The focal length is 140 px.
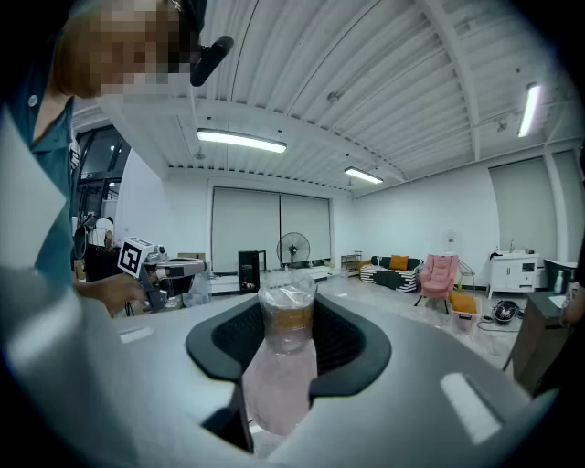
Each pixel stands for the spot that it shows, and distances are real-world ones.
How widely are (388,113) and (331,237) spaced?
140.70 inches

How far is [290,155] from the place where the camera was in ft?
8.37

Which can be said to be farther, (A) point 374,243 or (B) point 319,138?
(A) point 374,243

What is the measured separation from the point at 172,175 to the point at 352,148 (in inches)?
151.88

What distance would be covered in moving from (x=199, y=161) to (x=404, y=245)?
540.4cm

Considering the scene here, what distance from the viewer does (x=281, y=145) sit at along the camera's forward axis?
1710mm

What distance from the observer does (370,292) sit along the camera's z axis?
279.8 centimetres

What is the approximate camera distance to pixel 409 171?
2764mm

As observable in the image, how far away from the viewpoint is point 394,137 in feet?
5.75

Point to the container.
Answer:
(289, 316)

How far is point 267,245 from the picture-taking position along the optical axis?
3607mm

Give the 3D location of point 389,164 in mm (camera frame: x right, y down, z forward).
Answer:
(2183, -1445, 2592)

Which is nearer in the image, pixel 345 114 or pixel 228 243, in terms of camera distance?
pixel 345 114

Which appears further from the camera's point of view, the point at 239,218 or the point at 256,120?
the point at 239,218

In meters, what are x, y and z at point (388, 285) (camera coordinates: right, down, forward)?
(2.354, 1.406, 2.906)

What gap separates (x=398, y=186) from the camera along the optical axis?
329.4cm

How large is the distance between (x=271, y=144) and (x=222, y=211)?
2.21m

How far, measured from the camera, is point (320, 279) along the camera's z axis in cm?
400.9
